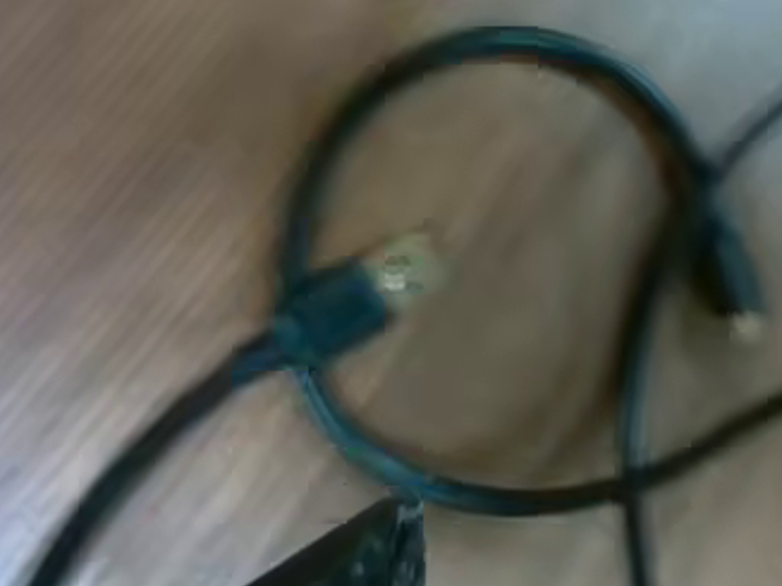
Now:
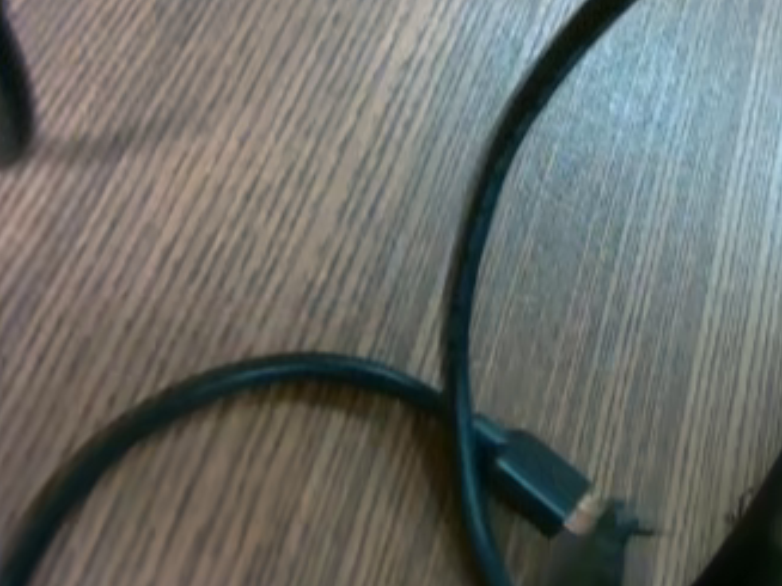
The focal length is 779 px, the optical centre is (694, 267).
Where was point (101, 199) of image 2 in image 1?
out of view
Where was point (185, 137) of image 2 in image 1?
out of view
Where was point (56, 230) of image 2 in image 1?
out of view
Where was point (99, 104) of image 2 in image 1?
out of view
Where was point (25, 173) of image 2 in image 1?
out of view
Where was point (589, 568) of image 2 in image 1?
on the gripper
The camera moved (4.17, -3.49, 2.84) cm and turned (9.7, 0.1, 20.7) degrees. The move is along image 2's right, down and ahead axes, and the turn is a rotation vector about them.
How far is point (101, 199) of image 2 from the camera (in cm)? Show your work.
Match in image 1: out of view, so can't triangulate
Depth: about 15.5 cm
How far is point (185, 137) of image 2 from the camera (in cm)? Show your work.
Match in image 1: out of view, so can't triangulate
Depth: about 16.5 cm
